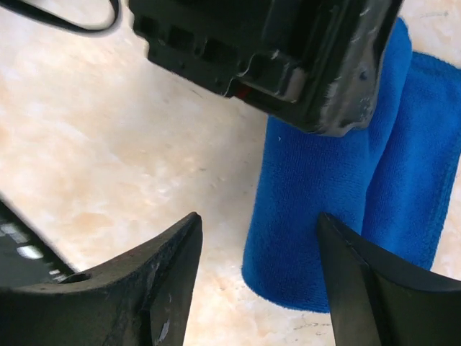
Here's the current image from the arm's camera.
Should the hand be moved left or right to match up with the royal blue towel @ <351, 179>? right
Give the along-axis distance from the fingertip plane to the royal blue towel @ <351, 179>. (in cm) 1.3 cm
